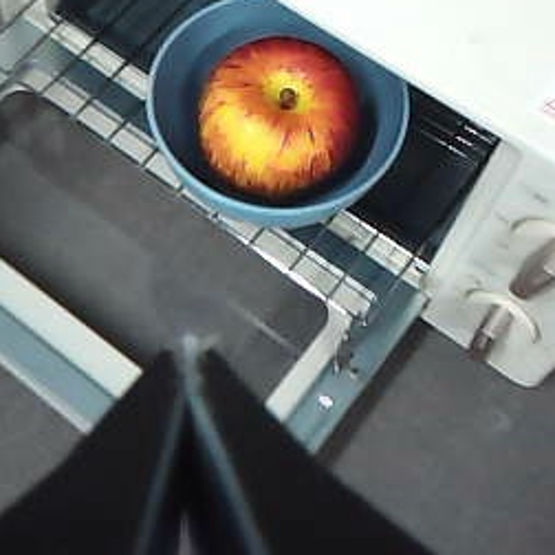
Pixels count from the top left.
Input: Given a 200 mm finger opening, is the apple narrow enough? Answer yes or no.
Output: Yes
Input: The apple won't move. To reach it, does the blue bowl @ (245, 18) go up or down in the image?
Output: down
